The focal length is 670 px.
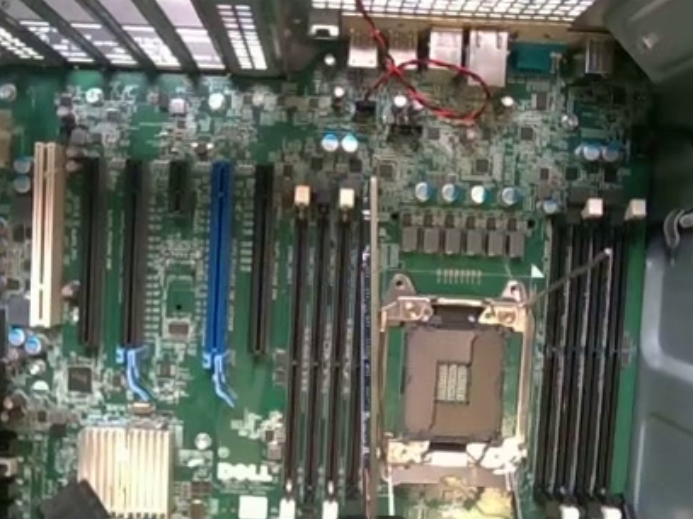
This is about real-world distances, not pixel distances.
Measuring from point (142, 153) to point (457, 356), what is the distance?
182 millimetres

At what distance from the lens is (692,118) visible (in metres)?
0.30

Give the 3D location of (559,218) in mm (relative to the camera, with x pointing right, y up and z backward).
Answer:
(100, 19, -322)

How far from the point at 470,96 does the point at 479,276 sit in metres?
0.09

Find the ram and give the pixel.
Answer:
(372, 312)

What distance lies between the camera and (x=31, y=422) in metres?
0.32

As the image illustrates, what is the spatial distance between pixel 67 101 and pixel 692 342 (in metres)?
0.31

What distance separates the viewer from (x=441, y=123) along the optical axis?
32.9 cm

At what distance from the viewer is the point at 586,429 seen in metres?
0.33

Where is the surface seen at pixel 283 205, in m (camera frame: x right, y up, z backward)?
(-0.031, 0.026, -0.325)

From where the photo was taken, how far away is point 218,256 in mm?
316

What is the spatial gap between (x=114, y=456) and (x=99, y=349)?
0.05 m

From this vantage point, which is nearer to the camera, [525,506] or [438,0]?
[438,0]

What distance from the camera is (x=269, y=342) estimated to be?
1.072ft

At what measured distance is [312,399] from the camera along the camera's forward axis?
325mm

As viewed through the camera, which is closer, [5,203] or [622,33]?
[622,33]

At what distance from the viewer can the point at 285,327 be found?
32.7 cm

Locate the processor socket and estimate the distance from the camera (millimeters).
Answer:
[450,378], 329 millimeters
